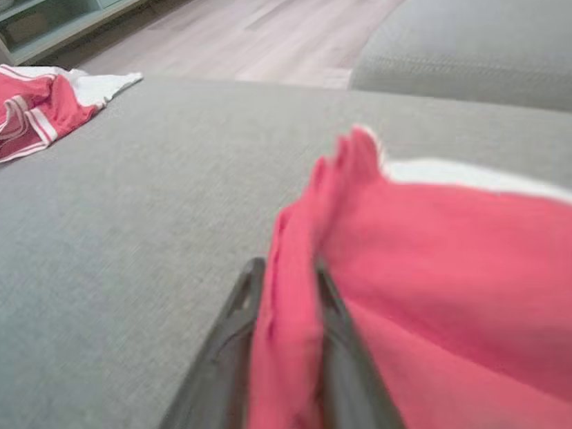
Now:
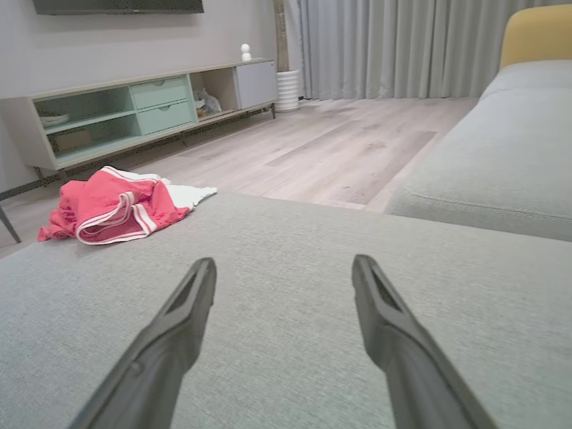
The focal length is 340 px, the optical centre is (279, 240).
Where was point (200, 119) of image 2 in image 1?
out of view
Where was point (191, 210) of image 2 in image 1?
[100, 107]
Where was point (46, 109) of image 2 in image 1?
out of view
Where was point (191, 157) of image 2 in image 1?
[162, 29]
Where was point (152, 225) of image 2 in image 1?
[52, 133]
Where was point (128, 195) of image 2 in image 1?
[16, 100]
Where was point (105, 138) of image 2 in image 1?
[62, 19]
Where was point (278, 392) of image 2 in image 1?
[120, 329]
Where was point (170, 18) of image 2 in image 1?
out of view
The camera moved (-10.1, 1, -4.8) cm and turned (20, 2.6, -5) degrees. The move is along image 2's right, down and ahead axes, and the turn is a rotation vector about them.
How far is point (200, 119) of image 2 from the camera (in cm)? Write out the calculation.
In image 1: out of view, so can't triangulate
Estimated depth ≈ 247.0 cm
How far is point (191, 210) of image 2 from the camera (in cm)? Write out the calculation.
In image 1: (100, 107)
Lens distortion: small
Without the rotation = (100, 107) rotated by (-20, -2.6, 5) degrees = (101, 216)
Parallax in x = 101 - 191 = -90 px
Pixels from centre = 101 - 279 = -178 px
Depth = (focal length · move right - pixels from centre · move ahead) / parallax = (340 · (-10.1) - (-178) · (-4.8)) / (-90) = (-3434 - 854.4) / (-90) = -4288.4 / (-90) = 47.6 cm
